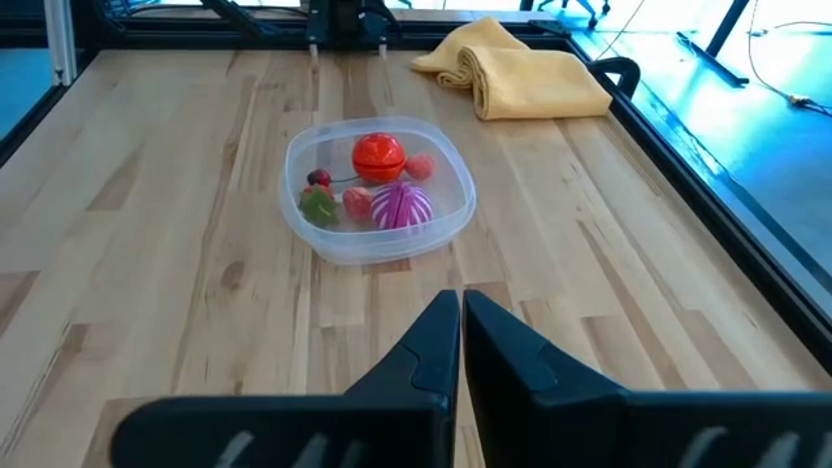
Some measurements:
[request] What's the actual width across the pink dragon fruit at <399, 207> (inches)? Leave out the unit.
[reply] 2.2
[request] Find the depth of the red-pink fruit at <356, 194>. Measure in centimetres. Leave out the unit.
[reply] 40.1
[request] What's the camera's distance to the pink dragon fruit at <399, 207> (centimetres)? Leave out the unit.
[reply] 37.9
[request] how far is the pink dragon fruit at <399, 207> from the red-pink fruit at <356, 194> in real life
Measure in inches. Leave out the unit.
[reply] 1.9
